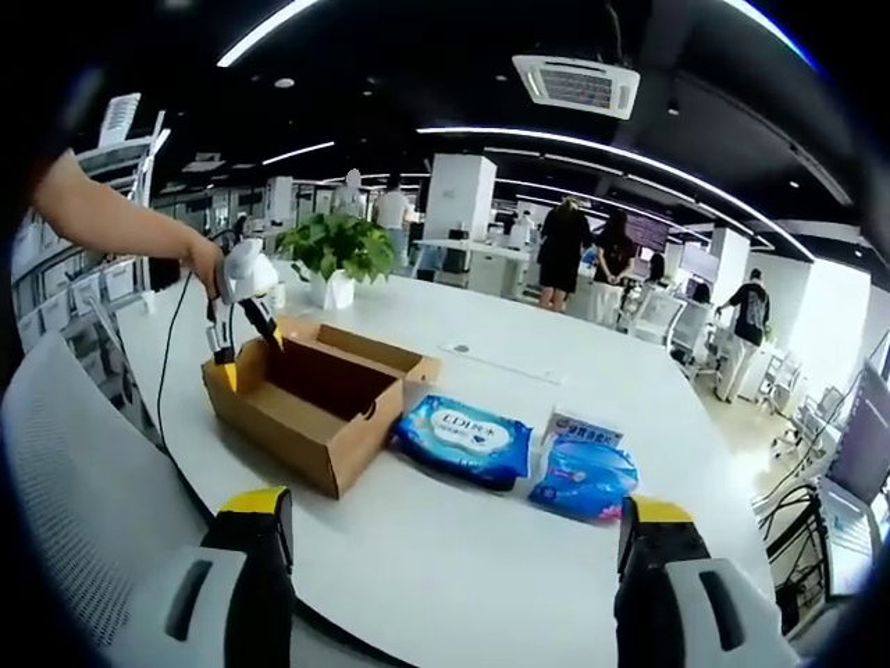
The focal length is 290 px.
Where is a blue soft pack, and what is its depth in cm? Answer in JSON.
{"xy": [480, 446], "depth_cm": 36.4}
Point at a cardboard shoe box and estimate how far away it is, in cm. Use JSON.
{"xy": [320, 402], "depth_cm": 44.4}
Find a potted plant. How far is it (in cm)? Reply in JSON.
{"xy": [344, 249], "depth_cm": 75.9}
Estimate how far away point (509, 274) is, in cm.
349.5
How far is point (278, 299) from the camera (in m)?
0.810
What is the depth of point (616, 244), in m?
2.415
